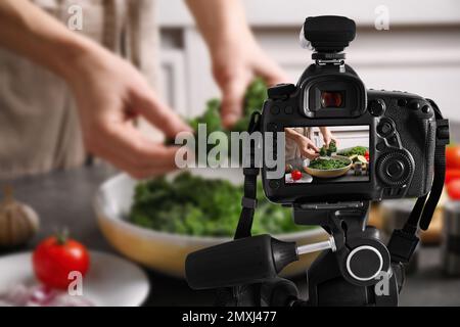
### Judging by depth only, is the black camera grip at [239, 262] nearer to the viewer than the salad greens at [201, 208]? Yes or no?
Yes

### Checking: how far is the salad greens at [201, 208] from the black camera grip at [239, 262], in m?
0.668 m

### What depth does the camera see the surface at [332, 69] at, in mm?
690 mm

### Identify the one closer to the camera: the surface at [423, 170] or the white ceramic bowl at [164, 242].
The surface at [423, 170]

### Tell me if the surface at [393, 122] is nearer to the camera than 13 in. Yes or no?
No

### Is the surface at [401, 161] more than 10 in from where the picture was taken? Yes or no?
Yes

